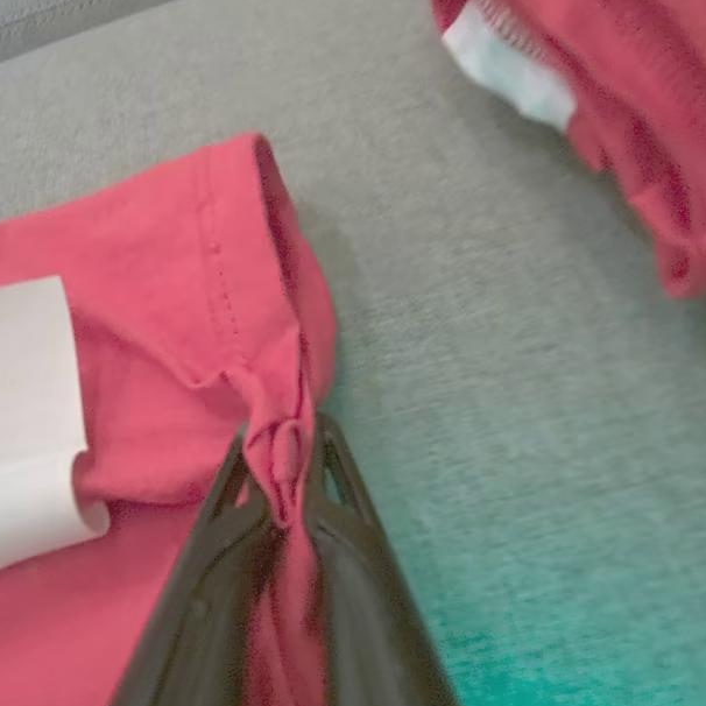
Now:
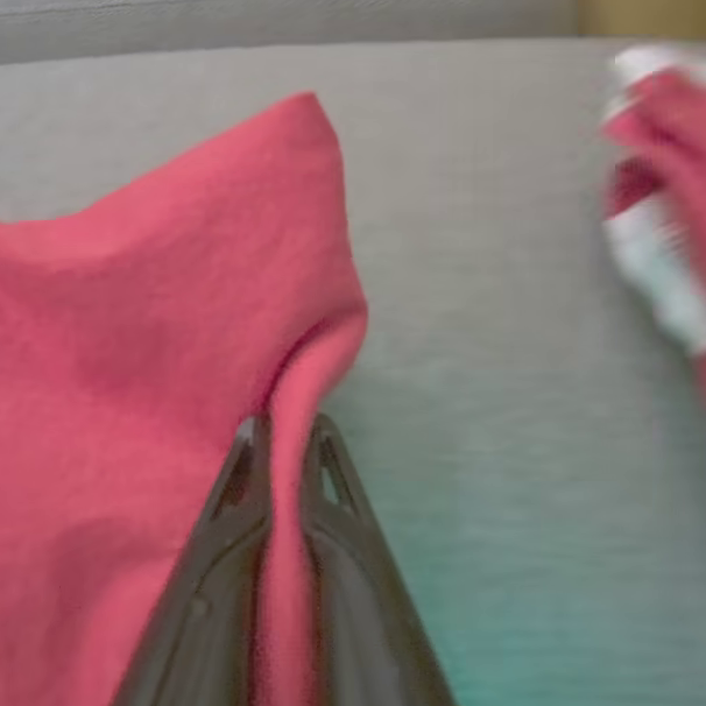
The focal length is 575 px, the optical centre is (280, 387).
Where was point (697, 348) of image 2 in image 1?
[562, 121]
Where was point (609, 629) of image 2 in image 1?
[550, 430]
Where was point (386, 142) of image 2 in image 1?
[222, 58]
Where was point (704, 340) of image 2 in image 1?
[565, 109]
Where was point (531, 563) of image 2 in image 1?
[450, 391]
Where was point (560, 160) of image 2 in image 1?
[398, 18]
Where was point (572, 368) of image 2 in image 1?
[450, 195]
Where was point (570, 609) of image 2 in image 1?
[502, 424]
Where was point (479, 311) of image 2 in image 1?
[343, 174]
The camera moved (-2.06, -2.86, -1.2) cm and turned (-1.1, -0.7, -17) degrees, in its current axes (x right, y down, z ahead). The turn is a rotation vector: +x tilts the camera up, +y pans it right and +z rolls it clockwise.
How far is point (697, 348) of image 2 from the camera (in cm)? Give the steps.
Match in image 1: (562, 121)
Lens distortion: small
Without the rotation = (562, 121) rotated by (1.1, 0.7, 17) degrees = (641, 203)
Parallax in y = 203 − 348 = -145 px
Pixels from centre = 203 − 387 = -184 px
Depth = (focal length × move down − pixels from centre × move ahead) / parallax = (575 × (-2.86) − (-184) × (-1.2)) / (-145) = (-1644.5 − 220.8) / (-145) = -1865.3 / (-145) = 12.9 cm
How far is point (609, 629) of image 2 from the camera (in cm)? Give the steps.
Match in image 1: (550, 430)
Lens distortion: small
Without the rotation = (550, 430) rotated by (1.1, 0.7, 17) degrees = (535, 498)
Parallax in y = 498 − 629 = -131 px
Pixels from centre = 498 − 387 = 111 px
Depth = (focal length × move down − pixels from centre × move ahead) / parallax = (575 × (-2.86) − 111 × (-1.2)) / (-131) = (-1644.5 − (-133.2)) / (-131) = -1511.3 / (-131) = 11.5 cm
